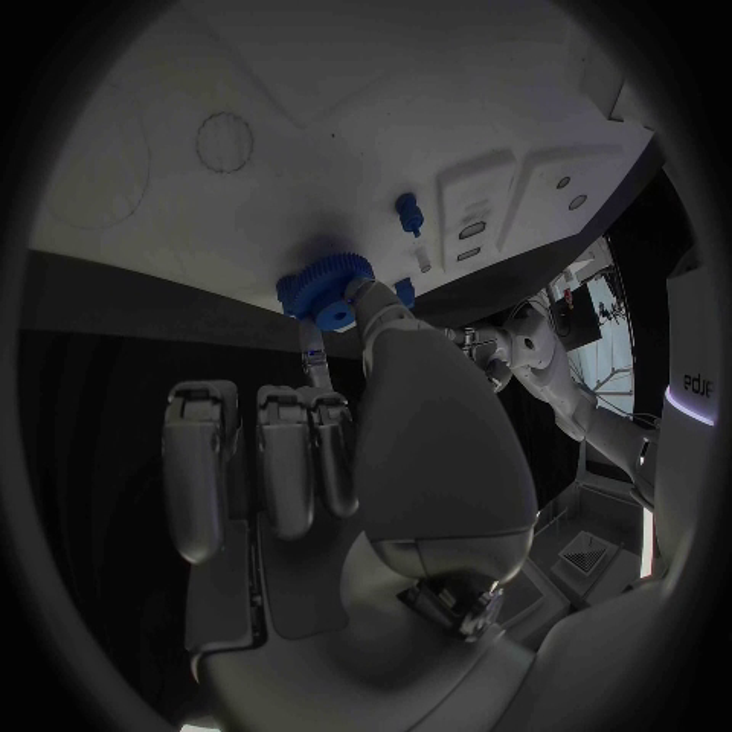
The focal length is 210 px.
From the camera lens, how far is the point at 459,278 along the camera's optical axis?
0.251m

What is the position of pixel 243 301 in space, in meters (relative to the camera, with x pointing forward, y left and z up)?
(0.157, 0.101, 0.045)

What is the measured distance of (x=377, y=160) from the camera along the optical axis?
82mm

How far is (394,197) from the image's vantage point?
10.7 cm

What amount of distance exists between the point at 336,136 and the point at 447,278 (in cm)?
21.2

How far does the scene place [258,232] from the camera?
0.327 feet

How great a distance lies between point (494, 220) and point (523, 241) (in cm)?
9.1

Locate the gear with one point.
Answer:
(319,285)

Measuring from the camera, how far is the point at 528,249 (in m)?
0.196

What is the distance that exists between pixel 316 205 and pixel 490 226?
0.459 feet

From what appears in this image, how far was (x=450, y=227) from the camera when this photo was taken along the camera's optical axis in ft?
0.436

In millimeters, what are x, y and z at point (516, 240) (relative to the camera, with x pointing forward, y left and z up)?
(170, -169, 110)

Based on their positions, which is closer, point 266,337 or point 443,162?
point 443,162

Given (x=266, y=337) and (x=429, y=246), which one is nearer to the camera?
(x=429, y=246)

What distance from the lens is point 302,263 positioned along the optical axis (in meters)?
0.140

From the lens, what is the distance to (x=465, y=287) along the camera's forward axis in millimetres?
291

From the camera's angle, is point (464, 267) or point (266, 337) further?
point (266, 337)

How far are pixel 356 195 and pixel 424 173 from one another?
0.041m
